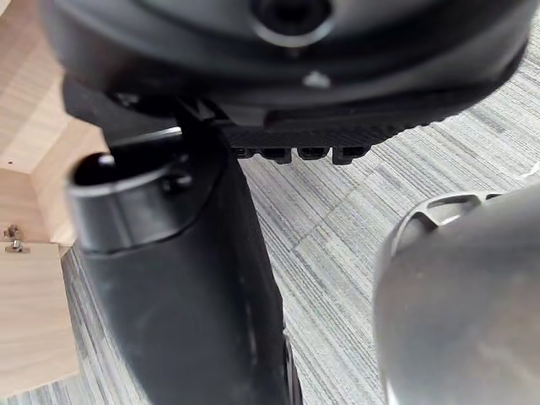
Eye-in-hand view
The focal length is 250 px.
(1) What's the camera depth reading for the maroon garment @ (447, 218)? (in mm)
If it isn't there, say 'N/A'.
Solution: N/A
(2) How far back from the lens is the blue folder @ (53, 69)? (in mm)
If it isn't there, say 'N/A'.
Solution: N/A
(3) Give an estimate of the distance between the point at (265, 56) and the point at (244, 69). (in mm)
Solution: That's roughly 4 millimeters.
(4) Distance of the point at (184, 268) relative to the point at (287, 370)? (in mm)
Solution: Somewhere around 53 millimeters.
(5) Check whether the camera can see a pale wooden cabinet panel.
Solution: yes
